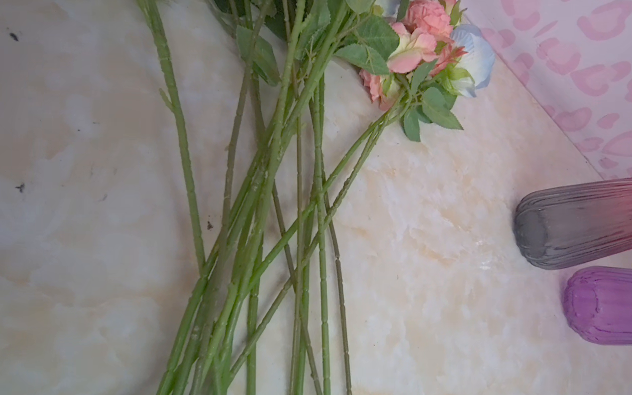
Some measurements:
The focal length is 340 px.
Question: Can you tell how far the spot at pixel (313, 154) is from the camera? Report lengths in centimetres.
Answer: Depth: 30 centimetres.

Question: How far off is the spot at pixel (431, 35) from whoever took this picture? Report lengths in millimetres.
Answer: Estimated at 320 millimetres.

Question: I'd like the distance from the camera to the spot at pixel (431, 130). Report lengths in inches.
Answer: The camera is 15 inches from the spot at pixel (431, 130).

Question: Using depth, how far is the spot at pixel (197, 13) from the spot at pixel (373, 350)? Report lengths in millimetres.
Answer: About 291 millimetres.

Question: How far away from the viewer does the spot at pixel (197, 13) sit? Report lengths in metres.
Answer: It's roughly 0.29 metres from the lens.

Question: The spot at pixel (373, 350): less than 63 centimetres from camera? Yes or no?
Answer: yes

